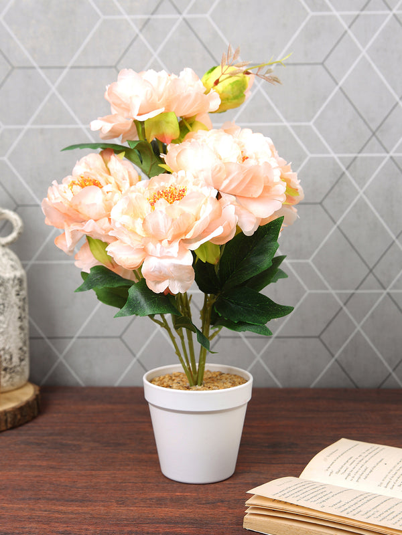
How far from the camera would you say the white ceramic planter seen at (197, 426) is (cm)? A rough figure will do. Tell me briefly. Approximately 83 centimetres.
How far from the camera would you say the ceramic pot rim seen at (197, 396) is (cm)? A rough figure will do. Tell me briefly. Approximately 82 centimetres.
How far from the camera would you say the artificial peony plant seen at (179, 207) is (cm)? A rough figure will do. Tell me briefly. Approximately 74 centimetres.
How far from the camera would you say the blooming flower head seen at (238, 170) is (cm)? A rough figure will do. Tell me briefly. Approximately 75 centimetres.
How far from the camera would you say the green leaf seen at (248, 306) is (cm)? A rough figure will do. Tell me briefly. Approximately 80 centimetres.
